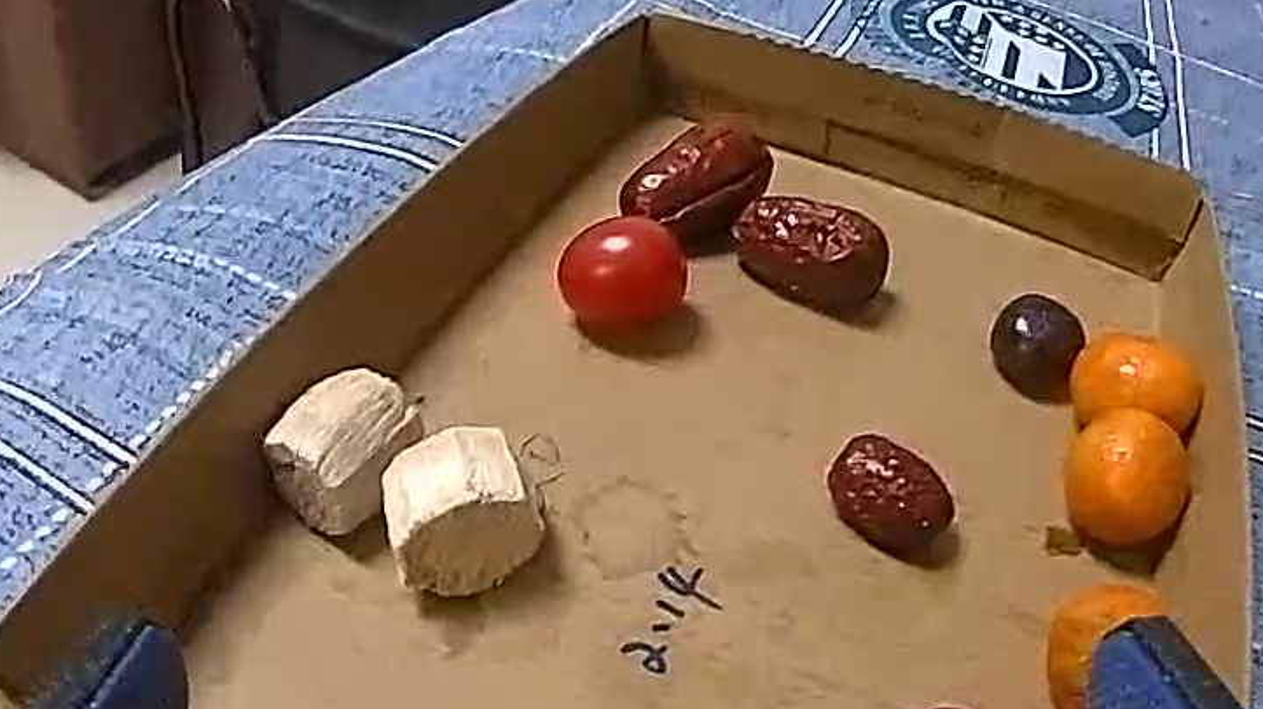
From this camera angle, which side of the dark plum should you avoid searching to find the red tomato near (624,269): right or left?
=> right
If the arm carries something sideways from the red tomato near (624,269) to the dark plum, which direction does it move across the picture, left or right?
=> right
